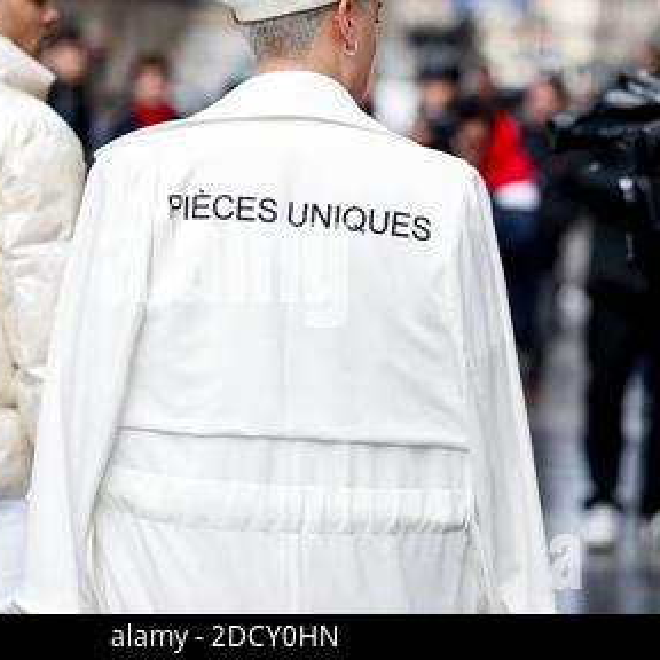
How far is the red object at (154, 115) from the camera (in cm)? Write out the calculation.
Edges: (131, 120), (174, 109)
Real size: about 25.2 cm
Size in the image = sqrt((174 - 131)^2 + (120 - 109)^2) = 44 px
Focal length: about 2350 px
Distance from the camera = focal length * real size / size in the image = 2350 * 25.2 / 44 = 1345.9 cm
